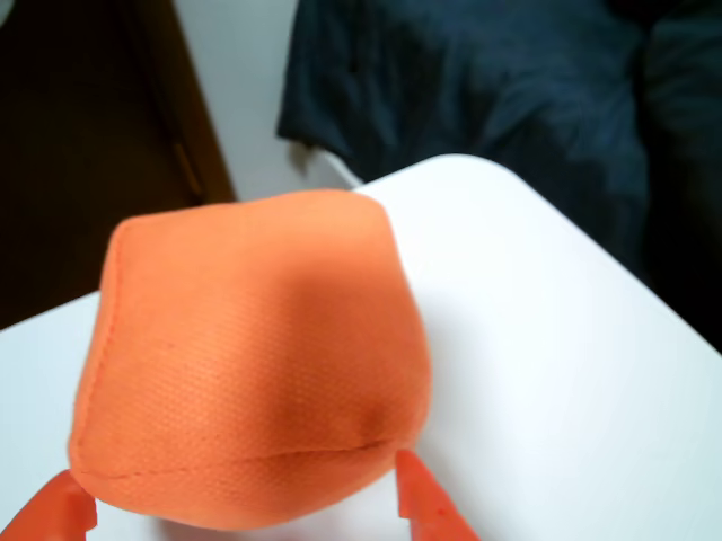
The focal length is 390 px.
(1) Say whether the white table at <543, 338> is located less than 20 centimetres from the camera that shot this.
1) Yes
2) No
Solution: 1) Yes
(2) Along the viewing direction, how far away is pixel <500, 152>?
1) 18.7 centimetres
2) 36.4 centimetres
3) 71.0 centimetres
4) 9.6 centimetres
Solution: 2) 36.4 centimetres
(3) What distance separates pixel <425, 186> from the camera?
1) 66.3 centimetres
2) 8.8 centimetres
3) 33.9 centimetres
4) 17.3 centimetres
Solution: 4) 17.3 centimetres
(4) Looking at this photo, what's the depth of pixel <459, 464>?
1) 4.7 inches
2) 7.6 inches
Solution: 1) 4.7 inches
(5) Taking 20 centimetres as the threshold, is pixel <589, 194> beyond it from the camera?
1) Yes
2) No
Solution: 1) Yes
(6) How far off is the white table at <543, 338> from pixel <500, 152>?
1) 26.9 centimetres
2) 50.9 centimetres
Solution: 1) 26.9 centimetres
